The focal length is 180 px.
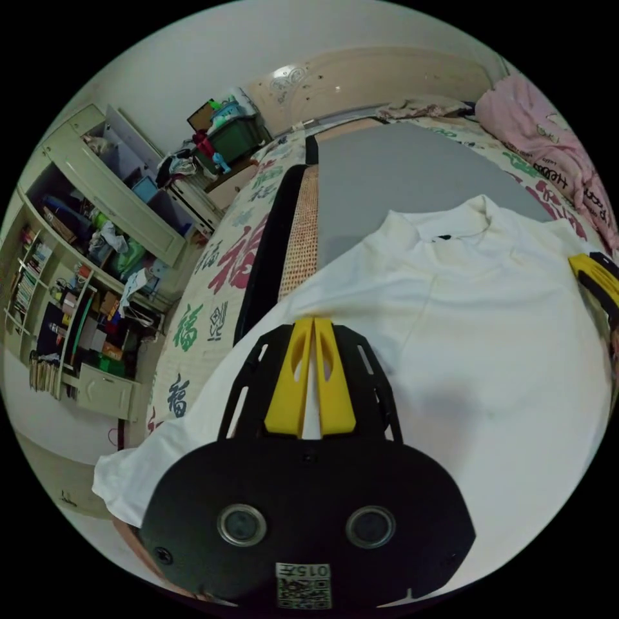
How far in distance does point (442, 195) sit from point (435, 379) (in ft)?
1.158

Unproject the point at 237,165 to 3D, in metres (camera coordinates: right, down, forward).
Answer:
(-0.692, -1.415, 1.262)

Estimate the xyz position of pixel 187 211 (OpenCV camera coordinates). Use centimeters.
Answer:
(-153.3, -130.2, 170.3)

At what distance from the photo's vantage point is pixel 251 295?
0.310m

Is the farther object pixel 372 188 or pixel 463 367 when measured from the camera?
pixel 372 188

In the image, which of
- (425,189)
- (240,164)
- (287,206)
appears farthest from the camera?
(240,164)

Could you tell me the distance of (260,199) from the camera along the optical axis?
23.76 inches

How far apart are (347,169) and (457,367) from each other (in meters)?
0.579

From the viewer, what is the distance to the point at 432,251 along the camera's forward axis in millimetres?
206

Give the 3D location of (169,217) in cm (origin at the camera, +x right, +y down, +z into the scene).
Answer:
(-227.1, -158.7, 211.6)

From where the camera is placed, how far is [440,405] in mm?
148

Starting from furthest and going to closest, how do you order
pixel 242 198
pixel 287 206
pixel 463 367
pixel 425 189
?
pixel 242 198 → pixel 287 206 → pixel 425 189 → pixel 463 367

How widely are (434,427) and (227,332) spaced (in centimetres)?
35.1

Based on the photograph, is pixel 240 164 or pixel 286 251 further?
pixel 240 164

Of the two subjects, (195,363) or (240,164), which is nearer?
(195,363)

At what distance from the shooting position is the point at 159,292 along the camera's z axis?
1.899m

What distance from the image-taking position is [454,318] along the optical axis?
6.70 inches

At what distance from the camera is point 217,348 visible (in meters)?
0.326

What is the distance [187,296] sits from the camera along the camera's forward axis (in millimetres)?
520

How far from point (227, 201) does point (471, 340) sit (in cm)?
201.1

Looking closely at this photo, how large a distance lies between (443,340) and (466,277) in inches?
3.61

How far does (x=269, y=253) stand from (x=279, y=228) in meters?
0.083

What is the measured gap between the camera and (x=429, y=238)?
22.5 centimetres
